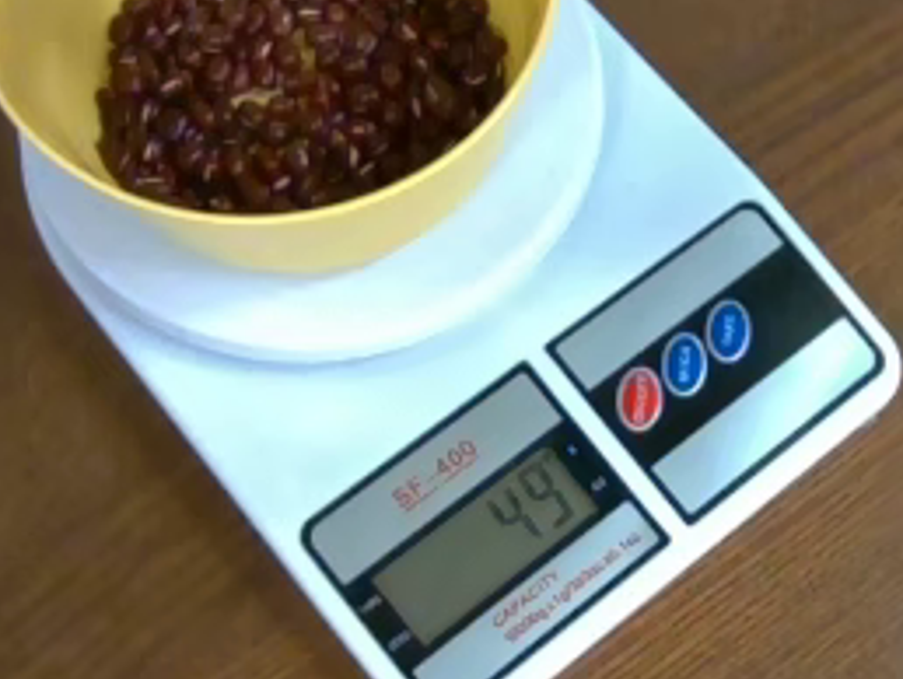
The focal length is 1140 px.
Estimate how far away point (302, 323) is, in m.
0.262
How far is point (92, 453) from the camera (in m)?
0.287
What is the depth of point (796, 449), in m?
0.280
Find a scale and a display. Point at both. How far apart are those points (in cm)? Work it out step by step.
Scale: pixel (498, 414), depth: about 27.2 cm
Display: pixel (530, 509), depth: about 26.9 cm
Difference across the image: about 2.4 cm
Depth difference = 27.2 - 26.9 = 0.3 cm
Distance = sqrt(difference across the image^2 + depth difference^2) = sqrt(2.4^2 + 0.3^2) = 2.4 cm
